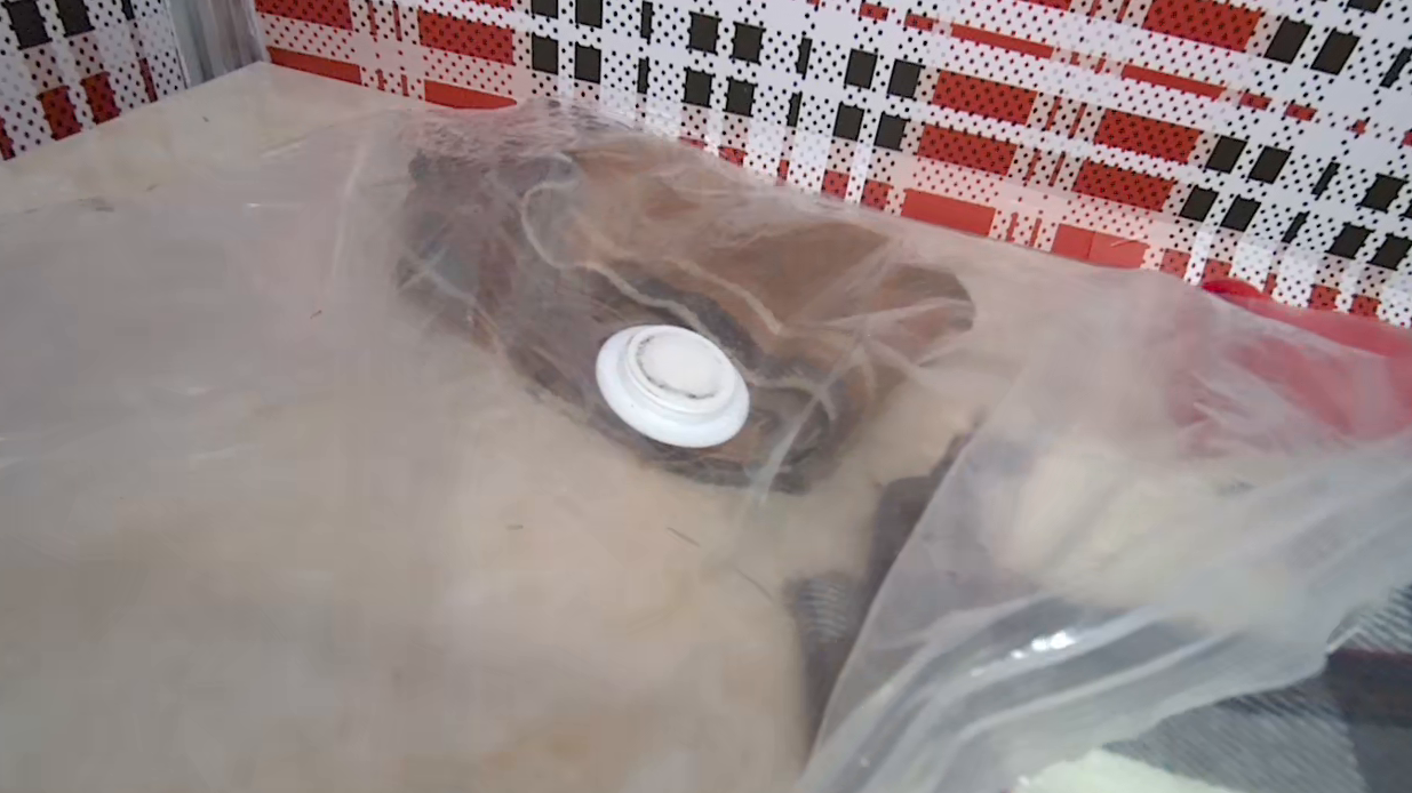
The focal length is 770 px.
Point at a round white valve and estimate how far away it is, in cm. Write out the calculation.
Position in the image: (671, 384)
Endpoints: (603, 346), (744, 424)
Size in pixels = √((744 − 603)² + (424 − 346)²) = 161 px
Actual size ≈ 6.6 cm
Depth = focal length × actual size / size in pixels = 770 × 6.6 / 161 = 31.6 cm
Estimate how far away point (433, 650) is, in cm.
21.8
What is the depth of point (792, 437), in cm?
31.0
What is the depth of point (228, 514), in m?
0.239
